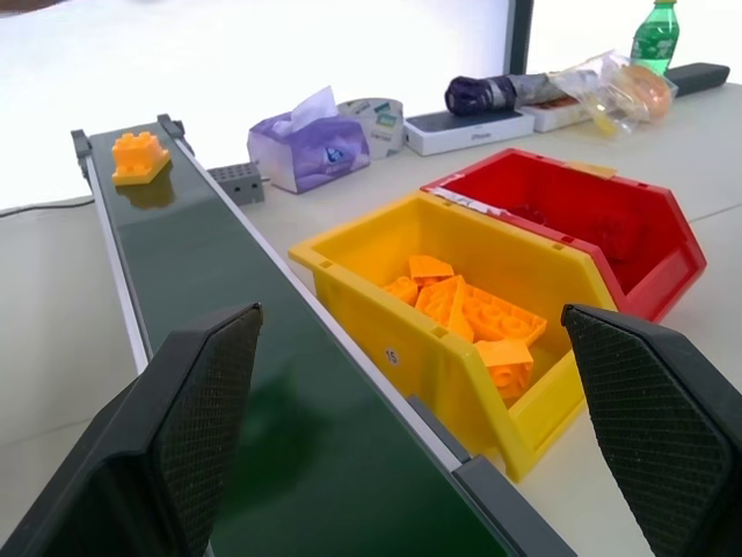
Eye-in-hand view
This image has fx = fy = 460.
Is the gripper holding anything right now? No, the gripper is open and there is nothing between its fingers.
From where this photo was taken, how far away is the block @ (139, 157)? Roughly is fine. 43 centimetres
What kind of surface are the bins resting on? They are resting on a light-coloured tabletop.
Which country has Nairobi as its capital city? Kenya
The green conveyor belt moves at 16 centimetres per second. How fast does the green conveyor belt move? 16 centimetres per second
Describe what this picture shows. A gripper's two dark fingers frame a small green conveyor belt with an orange toy brick on it, next to a yellow bin of orange bricks and a red bin, with tissues, a bottle and other items behind.
